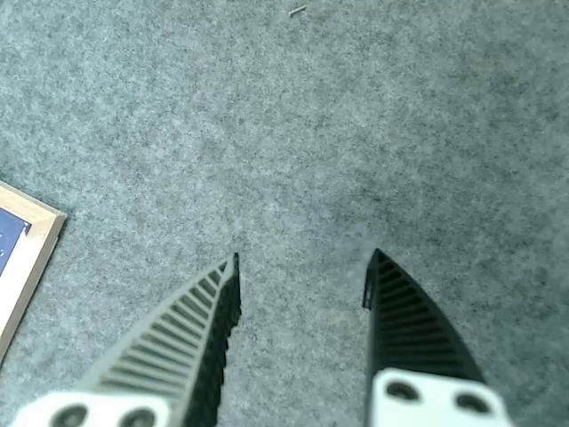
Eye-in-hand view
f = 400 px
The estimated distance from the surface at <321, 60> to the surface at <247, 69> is 34 millimetres.
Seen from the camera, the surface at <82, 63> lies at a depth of 191 millimetres.
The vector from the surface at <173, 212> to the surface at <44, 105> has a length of 80 millimetres.
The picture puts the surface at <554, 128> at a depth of 174 millimetres.
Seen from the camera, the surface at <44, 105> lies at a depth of 192 millimetres.
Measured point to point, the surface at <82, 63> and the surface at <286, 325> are 155 millimetres apart.
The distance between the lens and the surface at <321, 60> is 184 millimetres.
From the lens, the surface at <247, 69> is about 186 millimetres away.
